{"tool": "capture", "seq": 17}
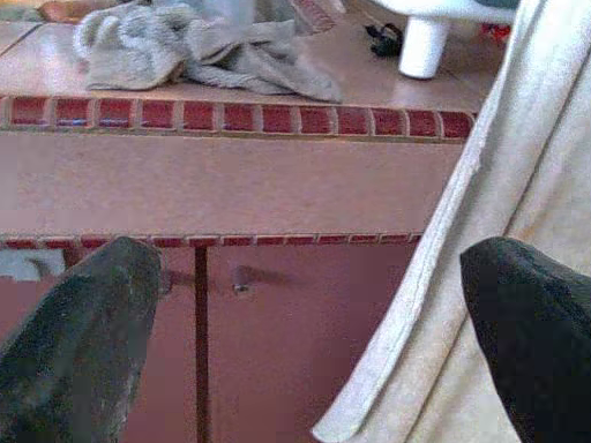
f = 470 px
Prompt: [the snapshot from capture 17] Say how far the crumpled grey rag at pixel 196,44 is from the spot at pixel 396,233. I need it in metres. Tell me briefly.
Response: Roughly 0.162m.

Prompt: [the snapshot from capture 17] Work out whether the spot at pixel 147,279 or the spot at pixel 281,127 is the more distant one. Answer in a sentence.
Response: I'd go with the spot at pixel 281,127.

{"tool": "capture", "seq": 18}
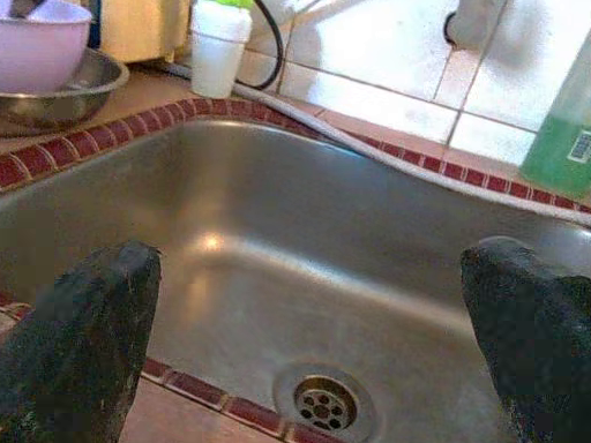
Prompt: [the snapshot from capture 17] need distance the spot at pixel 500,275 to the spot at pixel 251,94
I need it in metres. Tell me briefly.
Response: About 0.195m.

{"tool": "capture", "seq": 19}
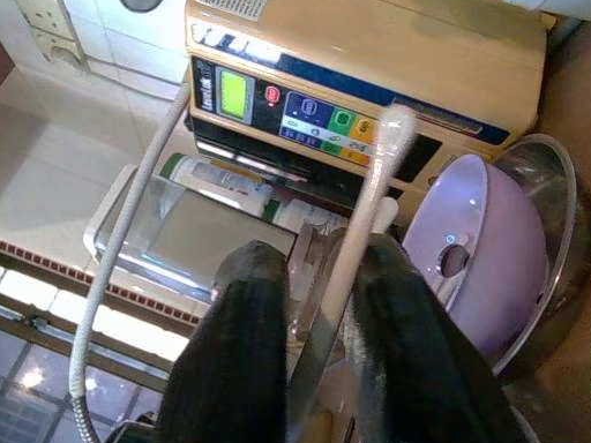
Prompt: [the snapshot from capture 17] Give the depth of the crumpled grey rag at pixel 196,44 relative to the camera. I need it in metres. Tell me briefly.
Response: Depth: 0.251m.

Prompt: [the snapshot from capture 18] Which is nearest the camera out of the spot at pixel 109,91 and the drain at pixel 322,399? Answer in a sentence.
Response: The closer one is the spot at pixel 109,91.

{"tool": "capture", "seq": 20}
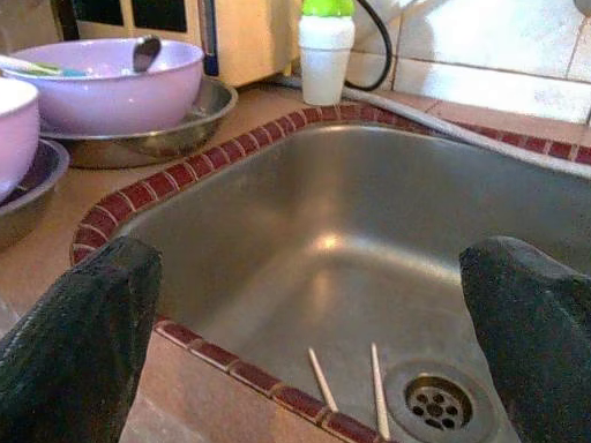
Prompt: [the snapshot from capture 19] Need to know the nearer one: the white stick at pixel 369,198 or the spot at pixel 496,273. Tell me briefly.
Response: The white stick at pixel 369,198, I think.

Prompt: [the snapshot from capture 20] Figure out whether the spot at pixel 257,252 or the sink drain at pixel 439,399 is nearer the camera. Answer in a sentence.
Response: The sink drain at pixel 439,399 sits closer.

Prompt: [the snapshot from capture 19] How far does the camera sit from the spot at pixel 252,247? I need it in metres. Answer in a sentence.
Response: It's about 0.089m away.

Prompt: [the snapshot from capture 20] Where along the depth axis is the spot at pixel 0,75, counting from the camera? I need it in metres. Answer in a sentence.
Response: It's 0.421m away.

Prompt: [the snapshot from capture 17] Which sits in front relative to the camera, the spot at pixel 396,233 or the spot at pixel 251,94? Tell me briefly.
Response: Should be the spot at pixel 251,94.

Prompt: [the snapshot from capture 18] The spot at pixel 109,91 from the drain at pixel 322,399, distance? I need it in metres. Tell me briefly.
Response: Close to 0.270m.

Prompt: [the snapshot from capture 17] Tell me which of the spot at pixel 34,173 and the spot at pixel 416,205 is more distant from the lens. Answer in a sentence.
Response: The spot at pixel 416,205 is deeper.

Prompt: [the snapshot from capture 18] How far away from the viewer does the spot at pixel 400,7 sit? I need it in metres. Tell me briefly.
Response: Around 0.453m.

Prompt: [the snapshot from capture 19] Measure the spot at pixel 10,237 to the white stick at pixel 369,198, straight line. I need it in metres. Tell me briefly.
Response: ~1.066m

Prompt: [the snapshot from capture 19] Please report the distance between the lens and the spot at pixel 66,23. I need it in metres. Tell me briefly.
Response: Maybe 0.695m.

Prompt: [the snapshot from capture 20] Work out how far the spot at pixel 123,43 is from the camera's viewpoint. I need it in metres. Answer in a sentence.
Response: I'd estimate 0.399m.

